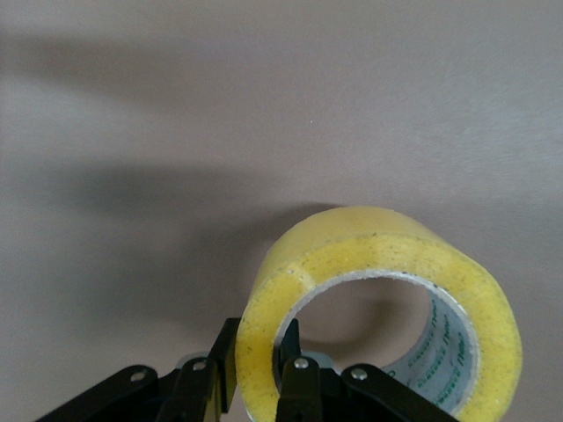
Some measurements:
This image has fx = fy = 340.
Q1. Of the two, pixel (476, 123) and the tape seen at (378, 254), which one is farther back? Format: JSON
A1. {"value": "pixel (476, 123)"}

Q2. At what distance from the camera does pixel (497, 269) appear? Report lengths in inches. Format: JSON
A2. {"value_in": 7.7}

